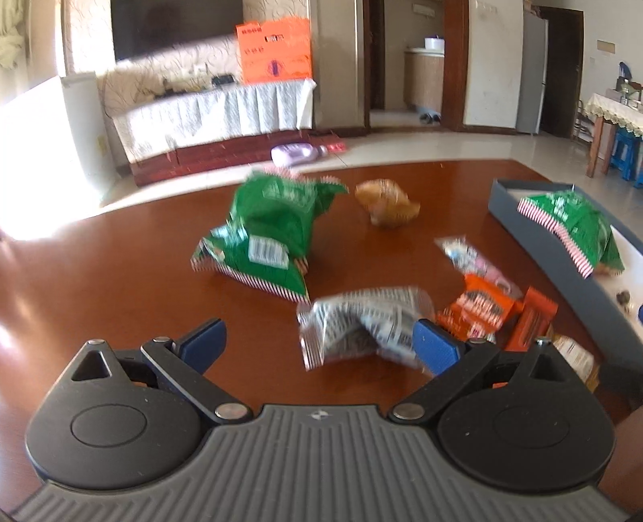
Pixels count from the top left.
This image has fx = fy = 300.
Operator: I need to know which is nearer the camera, the surface at (302, 40) or the surface at (208, 311).
Robot: The surface at (208, 311).
Operator: Compute the norm of the vector from the surface at (302, 40) to the surface at (477, 165). I need it in m.
Robot: Around 1.42 m.
Operator: Camera-to-surface at (330, 96) range? I need it in m.
Robot: Around 2.03 m.
